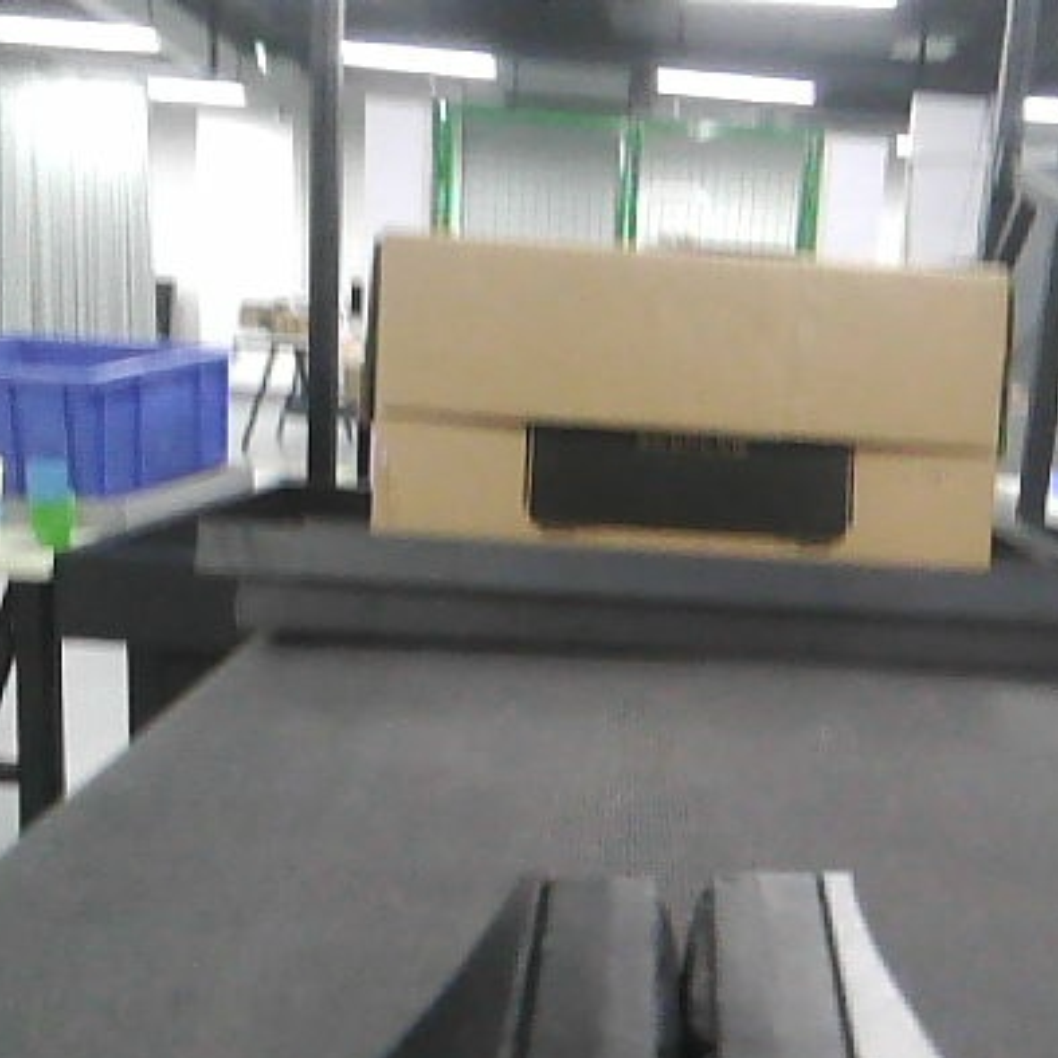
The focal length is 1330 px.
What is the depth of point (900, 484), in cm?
96.0
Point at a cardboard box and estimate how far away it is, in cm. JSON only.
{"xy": [688, 404], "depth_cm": 94.5}
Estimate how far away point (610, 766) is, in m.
0.733
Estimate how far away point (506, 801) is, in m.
0.676
